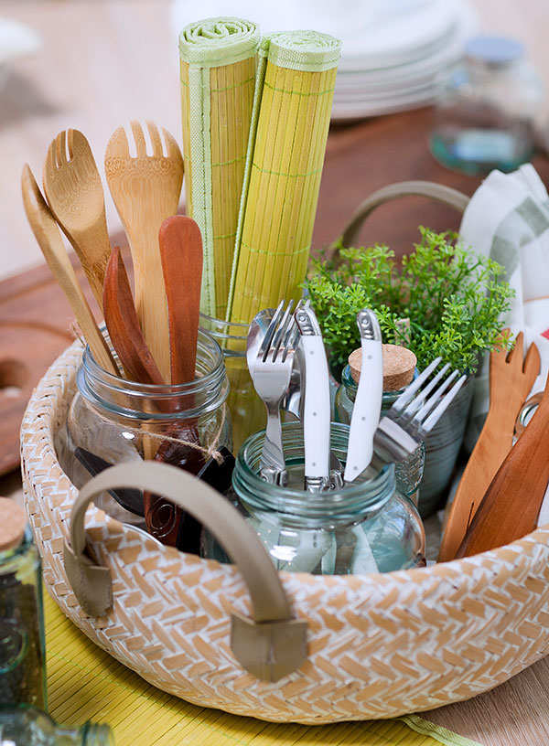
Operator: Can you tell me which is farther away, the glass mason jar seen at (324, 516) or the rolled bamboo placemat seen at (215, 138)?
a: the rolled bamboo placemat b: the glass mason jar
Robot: a
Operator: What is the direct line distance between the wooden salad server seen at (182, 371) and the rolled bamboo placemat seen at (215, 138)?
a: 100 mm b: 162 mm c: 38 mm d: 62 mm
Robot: b
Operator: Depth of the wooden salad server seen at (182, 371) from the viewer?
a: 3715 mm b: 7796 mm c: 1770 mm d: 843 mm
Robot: d
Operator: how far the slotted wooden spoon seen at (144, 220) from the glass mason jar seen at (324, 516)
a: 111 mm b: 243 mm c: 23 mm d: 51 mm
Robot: b
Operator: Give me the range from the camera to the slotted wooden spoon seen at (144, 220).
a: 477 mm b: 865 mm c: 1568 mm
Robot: b
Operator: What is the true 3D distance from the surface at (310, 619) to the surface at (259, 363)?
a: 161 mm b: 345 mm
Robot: a
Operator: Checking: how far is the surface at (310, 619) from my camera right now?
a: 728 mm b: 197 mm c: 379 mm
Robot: a
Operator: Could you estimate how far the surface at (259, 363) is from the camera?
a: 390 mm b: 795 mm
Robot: b
